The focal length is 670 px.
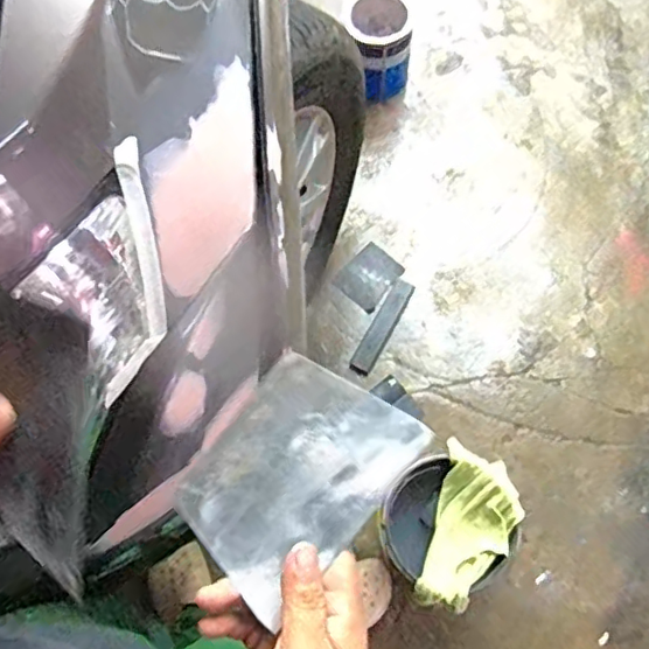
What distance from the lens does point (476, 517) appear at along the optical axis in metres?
1.174

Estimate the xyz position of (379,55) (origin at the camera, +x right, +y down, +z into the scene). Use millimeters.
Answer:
(130, -633, 1574)

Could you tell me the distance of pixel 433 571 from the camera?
44.99 inches

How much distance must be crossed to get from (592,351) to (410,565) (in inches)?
26.53

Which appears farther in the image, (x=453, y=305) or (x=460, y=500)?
(x=453, y=305)

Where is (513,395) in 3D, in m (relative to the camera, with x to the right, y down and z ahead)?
(0.412, 0.154, 1.480)

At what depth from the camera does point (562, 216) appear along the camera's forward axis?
1.626m

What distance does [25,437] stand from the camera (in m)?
0.329

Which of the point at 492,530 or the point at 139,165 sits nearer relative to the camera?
the point at 139,165

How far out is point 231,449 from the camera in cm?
40.1

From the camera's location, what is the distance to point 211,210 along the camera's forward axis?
2.010 ft

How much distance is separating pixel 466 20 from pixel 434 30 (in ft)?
0.316

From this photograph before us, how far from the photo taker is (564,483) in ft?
4.611

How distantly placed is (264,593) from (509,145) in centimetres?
151.5

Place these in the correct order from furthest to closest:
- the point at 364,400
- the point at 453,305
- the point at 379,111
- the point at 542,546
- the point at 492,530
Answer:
the point at 379,111 > the point at 453,305 > the point at 542,546 > the point at 492,530 > the point at 364,400

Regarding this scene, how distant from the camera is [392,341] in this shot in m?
1.504

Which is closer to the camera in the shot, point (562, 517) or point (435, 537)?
point (435, 537)

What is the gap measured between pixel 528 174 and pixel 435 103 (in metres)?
0.300

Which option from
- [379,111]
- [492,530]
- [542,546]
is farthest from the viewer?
[379,111]

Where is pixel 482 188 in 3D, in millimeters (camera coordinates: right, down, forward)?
(388, -335, 1655)

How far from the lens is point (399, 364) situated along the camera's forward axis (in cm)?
149.2

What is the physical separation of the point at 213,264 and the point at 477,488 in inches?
29.31

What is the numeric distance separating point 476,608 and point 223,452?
1.157m
